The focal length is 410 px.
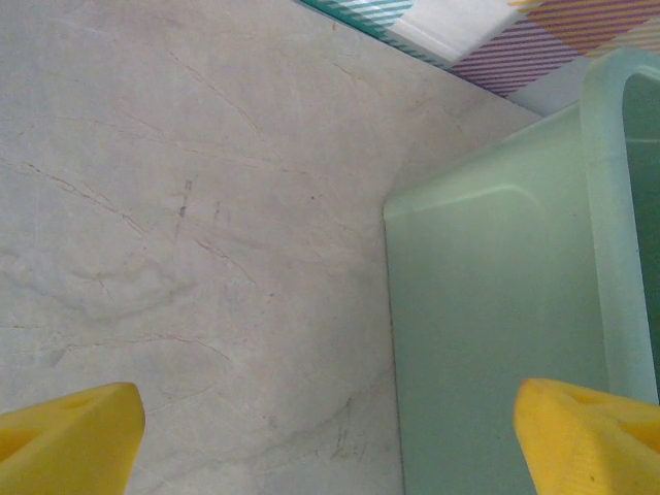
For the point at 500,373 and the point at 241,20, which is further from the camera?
the point at 241,20

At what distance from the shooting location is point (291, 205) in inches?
12.10

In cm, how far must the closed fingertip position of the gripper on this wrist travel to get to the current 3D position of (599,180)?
15.4

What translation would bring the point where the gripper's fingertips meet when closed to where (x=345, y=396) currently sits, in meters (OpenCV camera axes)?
(0.016, 0.079, 0.219)

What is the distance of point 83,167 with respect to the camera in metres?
0.24

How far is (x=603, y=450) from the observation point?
66mm

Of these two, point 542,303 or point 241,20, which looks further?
point 241,20

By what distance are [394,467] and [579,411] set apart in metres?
0.29

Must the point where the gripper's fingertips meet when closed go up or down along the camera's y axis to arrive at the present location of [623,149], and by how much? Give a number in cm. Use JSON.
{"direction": "up", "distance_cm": 7.8}

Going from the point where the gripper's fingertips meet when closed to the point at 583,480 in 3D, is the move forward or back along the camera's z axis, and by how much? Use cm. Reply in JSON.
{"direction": "back", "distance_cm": 2.2}

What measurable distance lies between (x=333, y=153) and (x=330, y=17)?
13.3 centimetres

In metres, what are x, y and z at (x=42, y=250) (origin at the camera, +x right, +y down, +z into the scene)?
(-0.160, 0.001, 0.228)

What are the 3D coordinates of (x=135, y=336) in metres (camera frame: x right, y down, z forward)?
(-0.115, 0.054, 0.246)

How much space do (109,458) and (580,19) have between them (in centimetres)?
44.8

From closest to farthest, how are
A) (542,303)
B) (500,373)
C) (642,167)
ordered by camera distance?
(542,303) → (500,373) → (642,167)

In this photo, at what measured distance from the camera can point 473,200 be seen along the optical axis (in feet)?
0.83

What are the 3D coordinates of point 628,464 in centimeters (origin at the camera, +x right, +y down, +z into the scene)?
(4.6, 3.3, 6.1)

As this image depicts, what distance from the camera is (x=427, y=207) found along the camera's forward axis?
293 mm

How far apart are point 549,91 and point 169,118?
40.4cm

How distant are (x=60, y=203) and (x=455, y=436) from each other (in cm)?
29.0

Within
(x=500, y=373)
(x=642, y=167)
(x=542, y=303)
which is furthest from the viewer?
(x=642, y=167)

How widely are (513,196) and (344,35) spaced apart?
218mm

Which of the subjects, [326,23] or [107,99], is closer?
[107,99]

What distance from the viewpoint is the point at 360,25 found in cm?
37.6

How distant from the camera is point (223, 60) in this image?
0.963ft

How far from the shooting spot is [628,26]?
0.35 meters

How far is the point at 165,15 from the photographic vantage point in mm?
276
